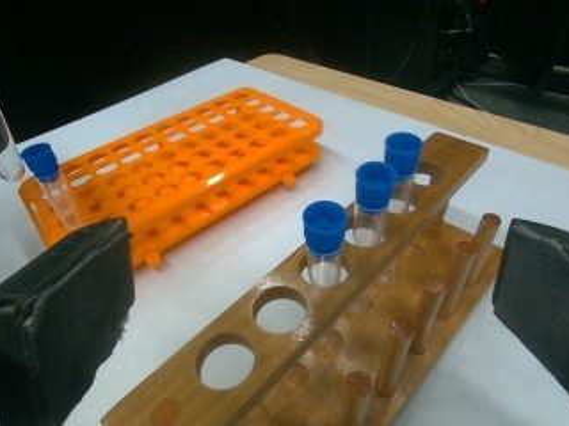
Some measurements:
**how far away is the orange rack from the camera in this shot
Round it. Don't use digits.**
thirty-one centimetres

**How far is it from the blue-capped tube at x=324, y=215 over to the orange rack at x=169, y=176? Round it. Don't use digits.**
nineteen centimetres

